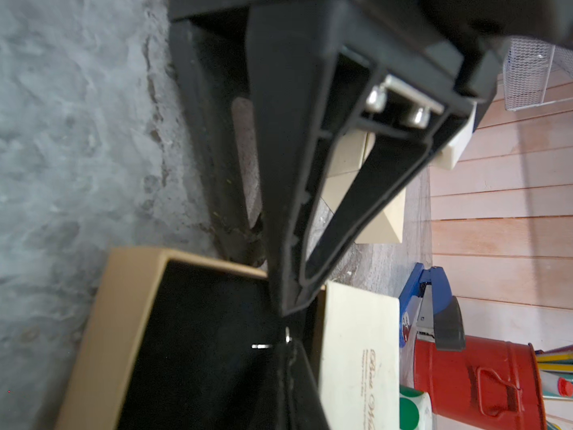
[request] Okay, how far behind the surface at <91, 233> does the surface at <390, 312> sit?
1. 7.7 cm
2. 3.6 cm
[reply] 1. 7.7 cm
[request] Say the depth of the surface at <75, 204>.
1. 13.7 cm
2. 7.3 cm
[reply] 2. 7.3 cm
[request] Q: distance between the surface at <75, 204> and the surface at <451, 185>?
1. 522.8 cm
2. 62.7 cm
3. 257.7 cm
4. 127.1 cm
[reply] 2. 62.7 cm
